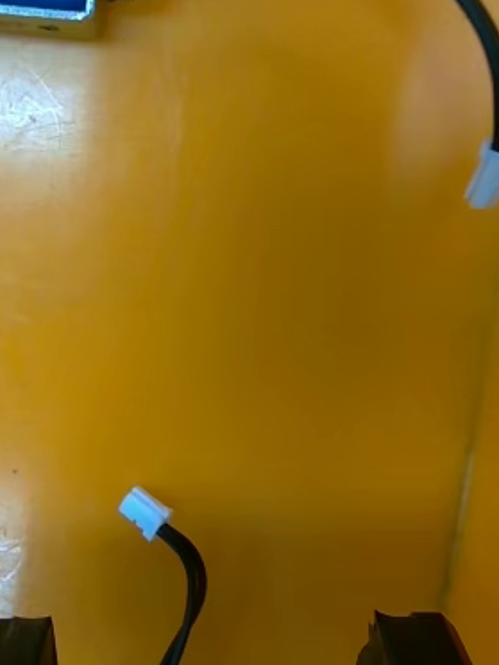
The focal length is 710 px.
Could you estimate how far the spot at <169, 81> is from the camera?
=> 0.11 m, roughly.
What is the distance between the camera and the spot at <177, 342>?
=> 0.12 m.
Is the gap between the camera and the spot at <27, 335> smaller than 0.2 m? Yes or no?
=> yes
What's the distance from my viewpoint to the spot at <129, 15>?
=> Estimated at 0.11 m.
